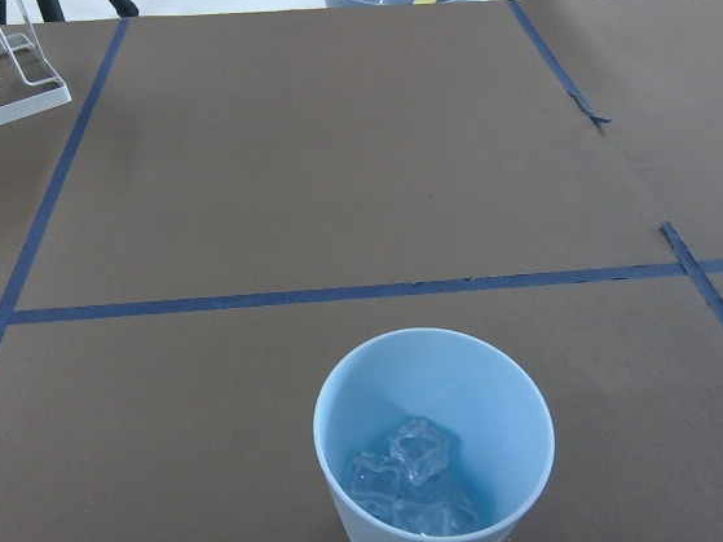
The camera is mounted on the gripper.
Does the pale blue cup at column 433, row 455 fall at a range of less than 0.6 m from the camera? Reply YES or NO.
YES.

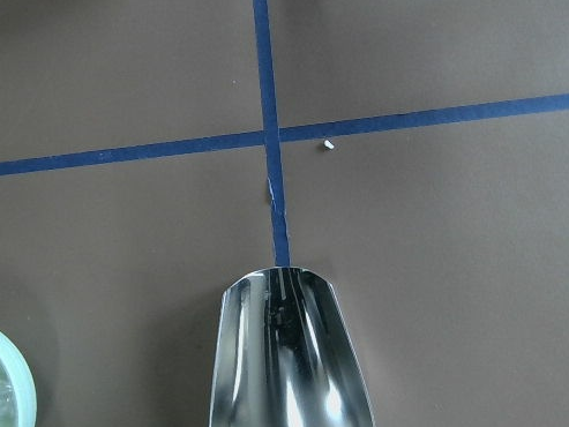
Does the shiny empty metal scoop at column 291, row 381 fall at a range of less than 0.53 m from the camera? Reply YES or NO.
YES.

